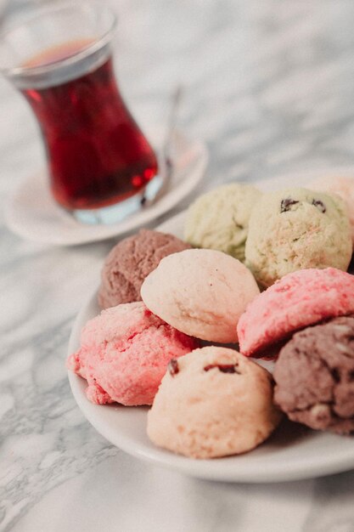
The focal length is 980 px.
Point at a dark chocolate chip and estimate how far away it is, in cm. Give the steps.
Location: (222, 368)
Edge pixels: (205, 366), (239, 372)
Apparent size = sqrt((239 - 205)^2 + (372 - 366)^2) = 35 px
True size: about 1.1 cm
Distance = focal length * true size / apparent size = 980 * 1.1 / 35 = 30.8 cm
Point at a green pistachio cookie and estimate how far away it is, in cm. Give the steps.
Location: (221, 218)
Edge pixels: (197, 246), (250, 185)
Apparent size = sqrt((250 - 197)^2 + (246 - 185)^2) = 81 px
True size: about 3.3 cm
Distance = focal length * true size / apparent size = 980 * 3.3 / 81 = 39.9 cm
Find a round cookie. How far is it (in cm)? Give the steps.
Location: (213, 405)
Edge pixels: (148, 419), (272, 390)
Apparent size = sqrt((272 - 148)^2 + (419 - 390)^2) = 127 px
True size: about 4.1 cm
Distance = focal length * true size / apparent size = 980 * 4.1 / 127 = 31.6 cm
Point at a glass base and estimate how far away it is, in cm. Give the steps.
Location: (120, 206)
Edge pixels: (81, 223), (161, 185)
Apparent size = sqrt((161 - 81)^2 + (223 - 185)^2) = 89 px
True size: about 4.4 cm
Distance = focal length * true size / apparent size = 980 * 4.4 / 89 = 48.4 cm
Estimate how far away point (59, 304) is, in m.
0.450
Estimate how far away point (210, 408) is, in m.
0.313
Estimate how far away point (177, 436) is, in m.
0.313
